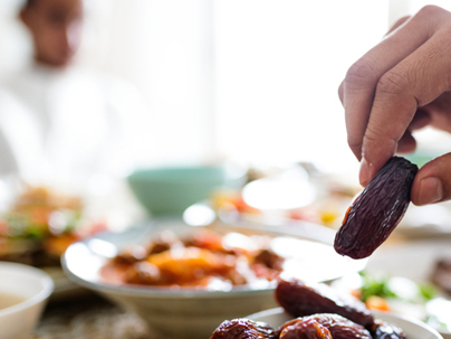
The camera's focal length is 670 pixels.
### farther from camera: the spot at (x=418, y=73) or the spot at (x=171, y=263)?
The spot at (x=171, y=263).

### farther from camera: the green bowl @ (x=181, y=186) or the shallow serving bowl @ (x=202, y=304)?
The green bowl.

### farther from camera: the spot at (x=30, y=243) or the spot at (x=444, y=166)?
The spot at (x=30, y=243).

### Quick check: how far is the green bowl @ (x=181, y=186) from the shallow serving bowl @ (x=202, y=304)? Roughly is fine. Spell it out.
Three hundred eighty-nine millimetres.

